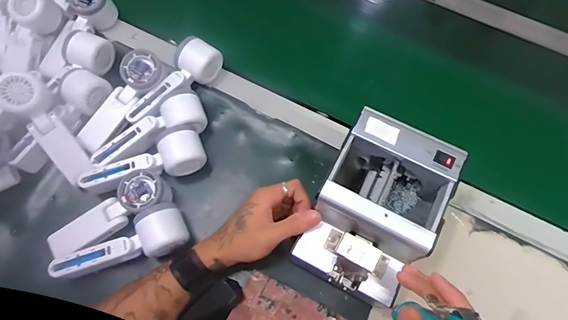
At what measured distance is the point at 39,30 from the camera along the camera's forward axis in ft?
1.86

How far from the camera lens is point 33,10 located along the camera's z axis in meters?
0.54

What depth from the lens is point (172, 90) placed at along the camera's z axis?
21.60 inches

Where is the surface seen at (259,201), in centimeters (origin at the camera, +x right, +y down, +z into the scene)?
(-2.9, 5.0, 45.2)

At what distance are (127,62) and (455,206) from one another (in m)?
0.50

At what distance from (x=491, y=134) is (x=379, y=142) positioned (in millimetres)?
545

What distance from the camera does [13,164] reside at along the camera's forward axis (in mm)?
514

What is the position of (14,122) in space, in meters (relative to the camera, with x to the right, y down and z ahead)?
(-0.361, -0.050, 0.508)

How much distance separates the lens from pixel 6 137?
0.50m

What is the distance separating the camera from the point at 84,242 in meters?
0.48

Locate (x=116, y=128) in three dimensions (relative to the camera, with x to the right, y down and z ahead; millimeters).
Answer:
(-237, -45, 538)

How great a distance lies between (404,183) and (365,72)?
928 mm

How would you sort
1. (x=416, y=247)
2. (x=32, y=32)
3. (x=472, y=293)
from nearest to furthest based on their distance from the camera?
(x=416, y=247) < (x=472, y=293) < (x=32, y=32)

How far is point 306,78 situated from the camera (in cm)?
134.7

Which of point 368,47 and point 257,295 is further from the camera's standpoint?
point 368,47

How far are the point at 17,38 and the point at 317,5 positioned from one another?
2.967 ft

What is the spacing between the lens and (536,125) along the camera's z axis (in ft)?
2.54

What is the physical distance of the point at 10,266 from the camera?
0.51 m

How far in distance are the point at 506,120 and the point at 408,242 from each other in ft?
1.89

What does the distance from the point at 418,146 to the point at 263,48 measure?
0.95 metres

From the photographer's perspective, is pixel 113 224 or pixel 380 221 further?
pixel 113 224

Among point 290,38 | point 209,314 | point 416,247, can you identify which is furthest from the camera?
point 290,38
